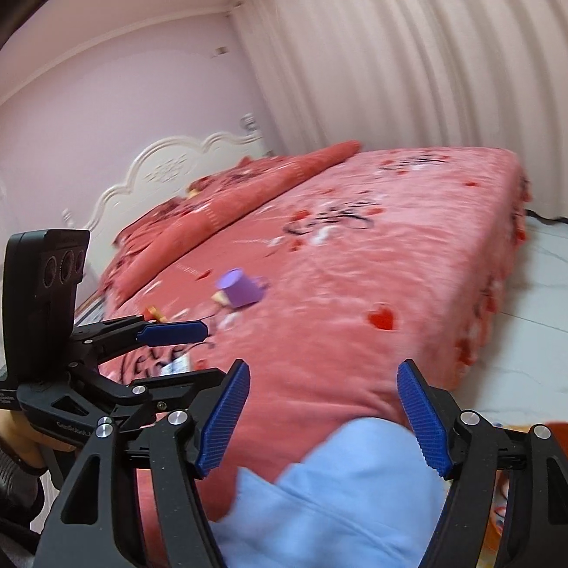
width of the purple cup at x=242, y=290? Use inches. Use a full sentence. Edge to edge, the purple cup at x=242, y=290 spans 2.3in.
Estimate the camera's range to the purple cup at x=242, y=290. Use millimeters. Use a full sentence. The camera is separated from the purple cup at x=242, y=290 by 475mm.
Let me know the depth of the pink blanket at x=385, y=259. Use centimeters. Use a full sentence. In camera coordinates, the pink blanket at x=385, y=259 has a depth of 47.6cm.
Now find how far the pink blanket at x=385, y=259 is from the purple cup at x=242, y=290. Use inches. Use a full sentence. Measured in 3D, the distance from the purple cup at x=242, y=290 to the pink blanket at x=385, y=259 is 10.4in.
